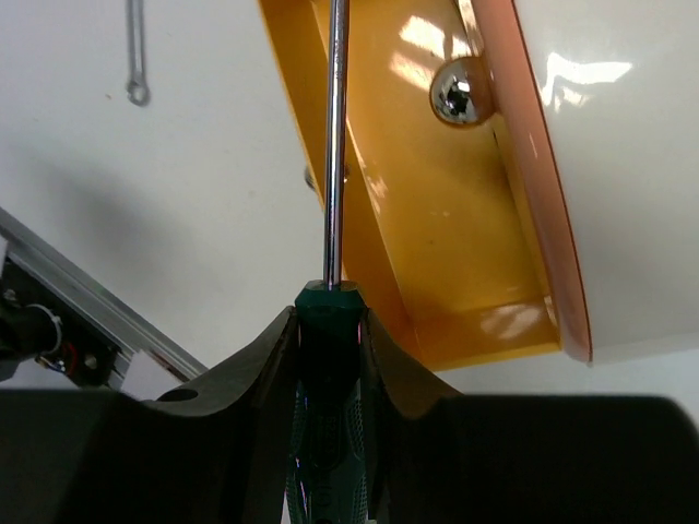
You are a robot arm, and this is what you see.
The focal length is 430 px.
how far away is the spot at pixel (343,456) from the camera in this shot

5.3 inches.

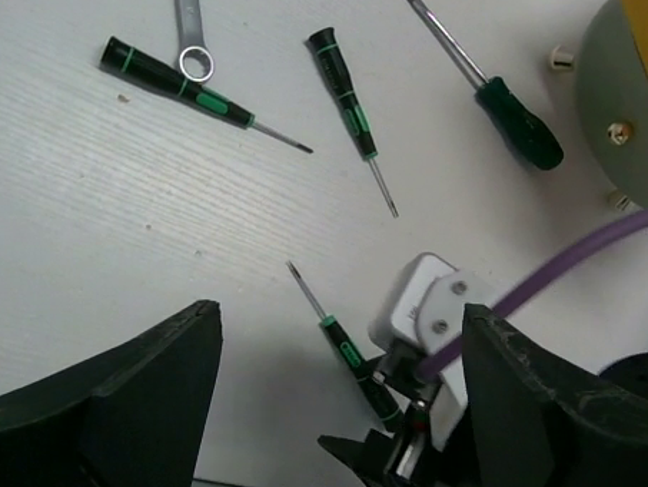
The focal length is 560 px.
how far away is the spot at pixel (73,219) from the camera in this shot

13.2 inches.

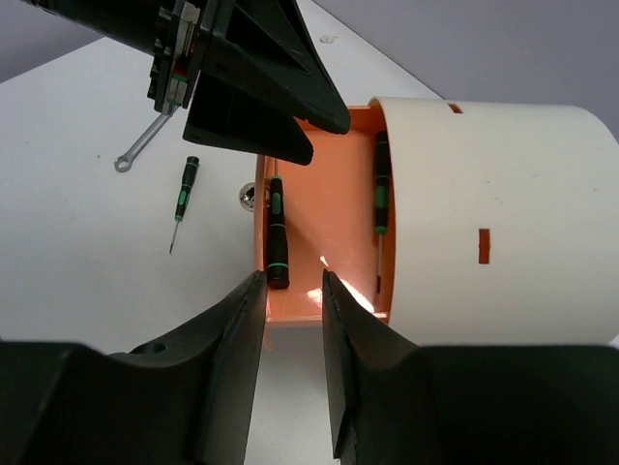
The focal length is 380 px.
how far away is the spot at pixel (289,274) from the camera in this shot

11.2 inches.

